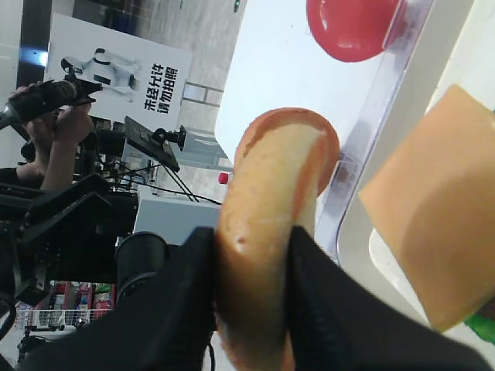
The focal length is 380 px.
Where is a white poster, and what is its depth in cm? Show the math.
Position in the image: (141, 73)
Opposite edges: (101, 118), (125, 34)
Size in pixels = √((125 - 101)² + (118 - 34)²) = 87 px
Real size ≈ 68.9 cm
Distance = focal length · real size / size in pixels = 380 · 68.9 / 87 = 300.9 cm
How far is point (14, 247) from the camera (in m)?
0.356
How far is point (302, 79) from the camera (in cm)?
45.6
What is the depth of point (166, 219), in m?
0.978
